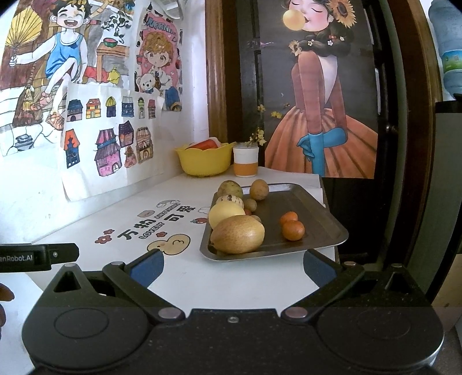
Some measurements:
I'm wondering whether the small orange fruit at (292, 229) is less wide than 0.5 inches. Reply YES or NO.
NO
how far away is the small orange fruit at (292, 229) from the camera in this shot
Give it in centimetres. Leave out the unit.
29.1
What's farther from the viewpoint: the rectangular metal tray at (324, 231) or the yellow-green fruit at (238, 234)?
rectangular metal tray
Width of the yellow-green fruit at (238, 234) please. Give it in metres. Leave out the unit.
0.066
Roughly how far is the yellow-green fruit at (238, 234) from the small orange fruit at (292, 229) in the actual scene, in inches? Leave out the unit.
3.3
